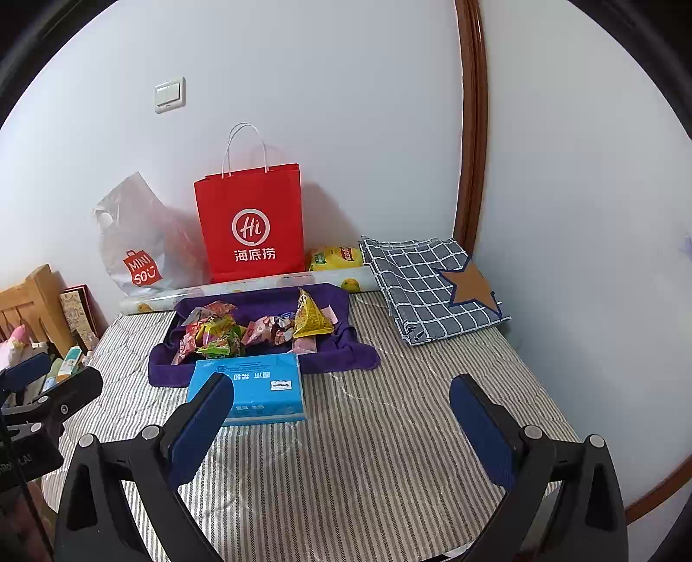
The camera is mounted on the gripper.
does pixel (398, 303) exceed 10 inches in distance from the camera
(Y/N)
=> Y.
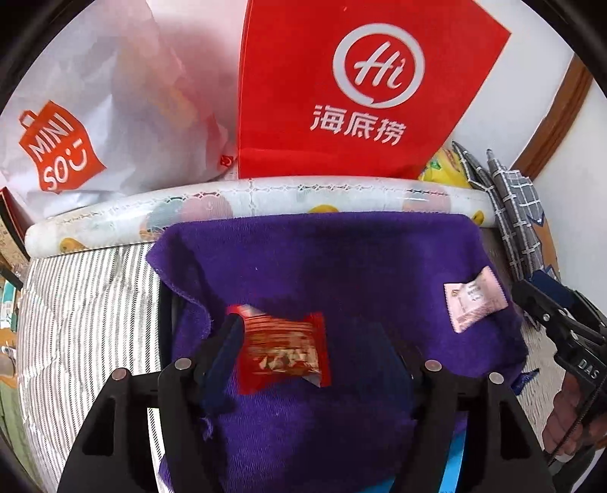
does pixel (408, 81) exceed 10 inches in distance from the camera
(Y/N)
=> N.
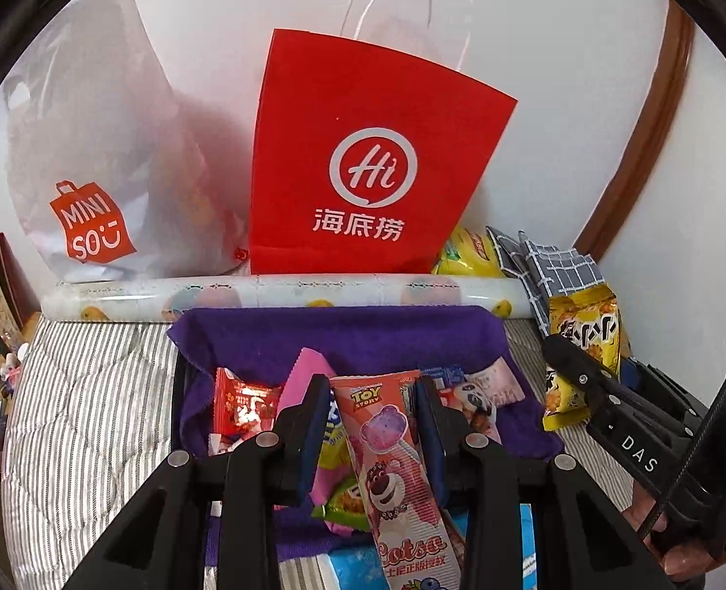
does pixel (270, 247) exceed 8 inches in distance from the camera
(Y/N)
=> Y.
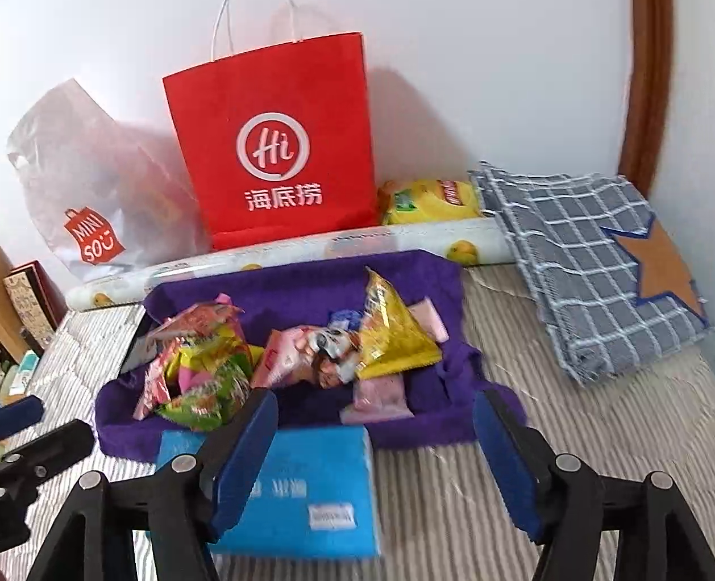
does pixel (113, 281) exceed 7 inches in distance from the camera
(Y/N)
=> Y.
